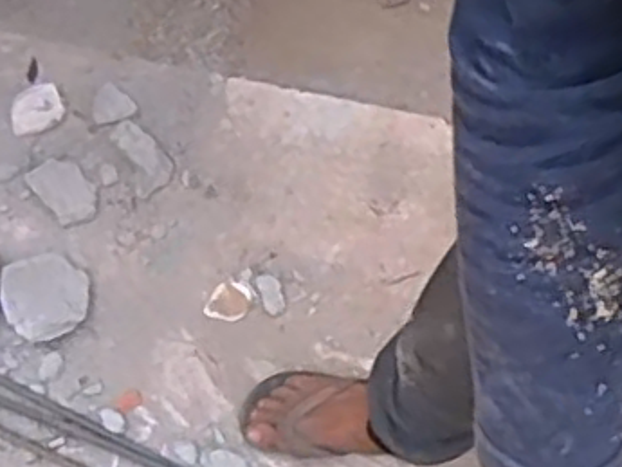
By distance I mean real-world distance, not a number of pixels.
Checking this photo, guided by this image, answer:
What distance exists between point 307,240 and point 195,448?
31.4 cm

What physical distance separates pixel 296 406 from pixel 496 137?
2.945ft

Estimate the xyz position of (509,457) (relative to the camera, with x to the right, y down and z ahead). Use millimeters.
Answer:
(81, 92, 426)

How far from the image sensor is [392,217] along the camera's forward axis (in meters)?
1.393

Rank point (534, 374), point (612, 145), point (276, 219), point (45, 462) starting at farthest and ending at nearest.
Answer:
point (276, 219) > point (45, 462) > point (534, 374) > point (612, 145)

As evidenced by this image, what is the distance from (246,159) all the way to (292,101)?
116 mm

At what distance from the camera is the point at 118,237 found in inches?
53.22

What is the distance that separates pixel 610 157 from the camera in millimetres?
368

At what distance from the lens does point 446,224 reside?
1388 millimetres

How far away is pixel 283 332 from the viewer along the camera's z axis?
51.85 inches

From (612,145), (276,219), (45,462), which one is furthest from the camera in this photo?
(276,219)

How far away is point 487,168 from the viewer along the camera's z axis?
37.5 cm

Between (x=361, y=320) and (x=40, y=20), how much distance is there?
25.79 inches

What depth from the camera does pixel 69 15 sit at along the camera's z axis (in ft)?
4.927

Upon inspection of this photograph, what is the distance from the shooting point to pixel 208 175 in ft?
4.608

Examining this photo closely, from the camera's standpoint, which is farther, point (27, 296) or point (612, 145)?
point (27, 296)

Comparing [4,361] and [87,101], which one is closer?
[4,361]

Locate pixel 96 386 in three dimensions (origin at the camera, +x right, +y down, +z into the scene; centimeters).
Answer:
(-26.9, 19.2, 126.6)

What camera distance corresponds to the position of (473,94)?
368 millimetres

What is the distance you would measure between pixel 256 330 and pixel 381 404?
22.3cm

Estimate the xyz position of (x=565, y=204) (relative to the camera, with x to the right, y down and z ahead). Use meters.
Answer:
(0.090, -0.010, 0.370)

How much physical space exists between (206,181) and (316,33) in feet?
0.956

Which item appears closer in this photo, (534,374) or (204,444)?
(534,374)
